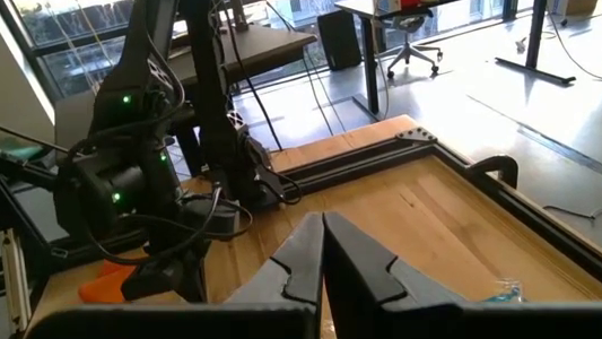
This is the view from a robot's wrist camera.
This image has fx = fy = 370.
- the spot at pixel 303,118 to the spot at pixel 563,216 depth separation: 1.32 m
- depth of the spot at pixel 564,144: 2.08 m
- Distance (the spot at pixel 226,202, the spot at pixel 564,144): 2.28 m
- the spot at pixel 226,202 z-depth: 0.43 m
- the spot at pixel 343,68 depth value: 3.63 m
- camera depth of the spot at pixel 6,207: 0.54 m
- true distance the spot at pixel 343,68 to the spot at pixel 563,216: 2.44 m
